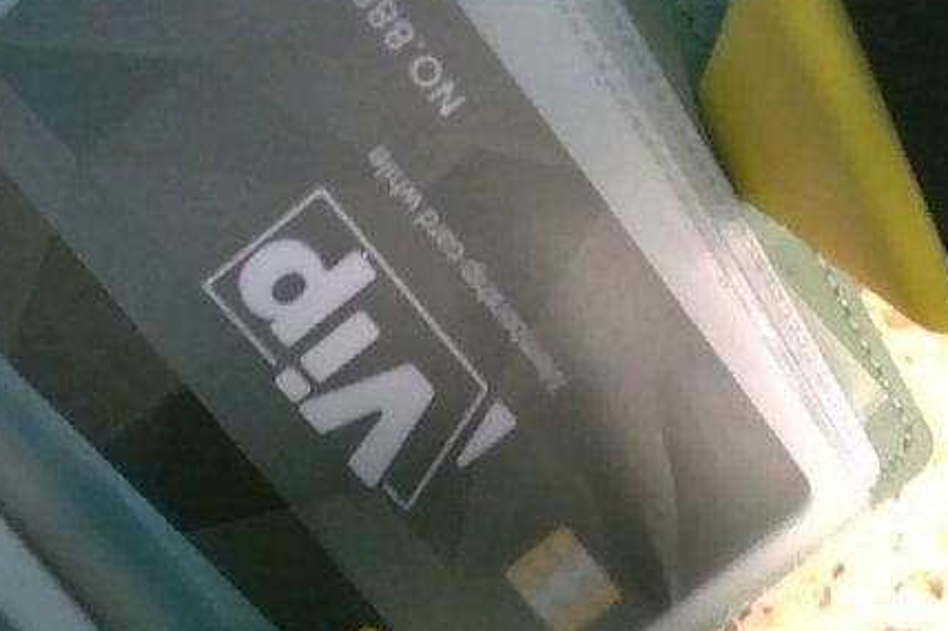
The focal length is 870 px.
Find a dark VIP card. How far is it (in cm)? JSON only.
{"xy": [317, 304], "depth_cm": 8.3}
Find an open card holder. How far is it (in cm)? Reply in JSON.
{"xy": [836, 361], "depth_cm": 10.1}
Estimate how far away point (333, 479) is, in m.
0.086
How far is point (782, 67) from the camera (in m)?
0.068
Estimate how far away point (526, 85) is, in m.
0.085
